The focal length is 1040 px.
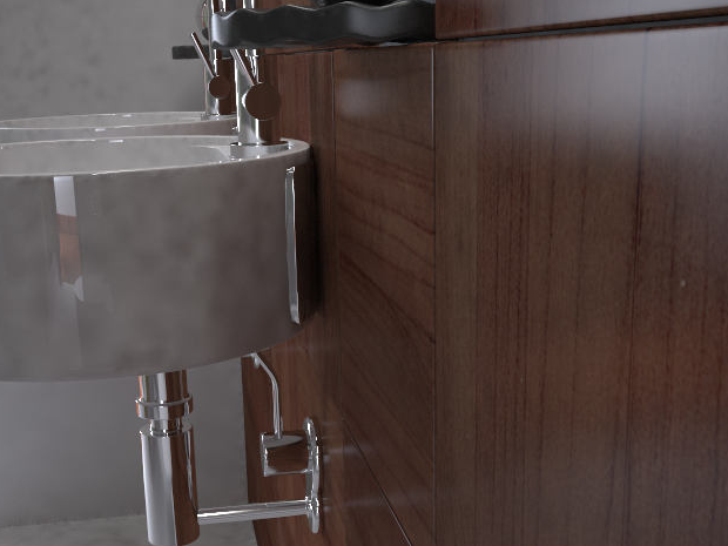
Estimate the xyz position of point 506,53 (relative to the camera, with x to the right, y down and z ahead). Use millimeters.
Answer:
(59, -92, 445)

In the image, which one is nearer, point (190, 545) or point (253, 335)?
point (253, 335)

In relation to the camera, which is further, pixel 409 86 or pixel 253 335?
pixel 253 335

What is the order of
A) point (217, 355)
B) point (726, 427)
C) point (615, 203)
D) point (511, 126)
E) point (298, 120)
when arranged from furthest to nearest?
1. point (298, 120)
2. point (217, 355)
3. point (511, 126)
4. point (615, 203)
5. point (726, 427)

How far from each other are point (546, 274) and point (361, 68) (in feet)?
1.23

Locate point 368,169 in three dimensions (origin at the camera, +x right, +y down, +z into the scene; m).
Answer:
(0.00, -0.07, 0.74)

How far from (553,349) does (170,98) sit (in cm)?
176

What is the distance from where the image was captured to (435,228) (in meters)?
0.58

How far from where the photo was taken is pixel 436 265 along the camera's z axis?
0.58 meters

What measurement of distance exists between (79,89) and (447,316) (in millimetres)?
1633

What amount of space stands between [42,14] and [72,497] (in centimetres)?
99

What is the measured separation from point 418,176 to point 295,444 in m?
0.53

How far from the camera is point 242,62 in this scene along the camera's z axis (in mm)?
954

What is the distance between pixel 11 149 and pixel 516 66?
833mm

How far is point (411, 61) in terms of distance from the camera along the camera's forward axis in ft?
1.98

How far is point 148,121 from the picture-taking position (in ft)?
5.87

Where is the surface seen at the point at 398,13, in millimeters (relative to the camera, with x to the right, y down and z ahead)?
(19, -148, 604)

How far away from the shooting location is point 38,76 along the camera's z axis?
6.59 ft

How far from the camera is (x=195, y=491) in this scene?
1.07m

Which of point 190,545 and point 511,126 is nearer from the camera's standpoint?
point 511,126

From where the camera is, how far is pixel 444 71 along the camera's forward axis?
54 cm

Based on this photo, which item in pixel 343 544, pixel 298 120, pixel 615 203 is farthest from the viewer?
pixel 298 120

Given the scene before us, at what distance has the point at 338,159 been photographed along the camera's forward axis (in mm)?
861
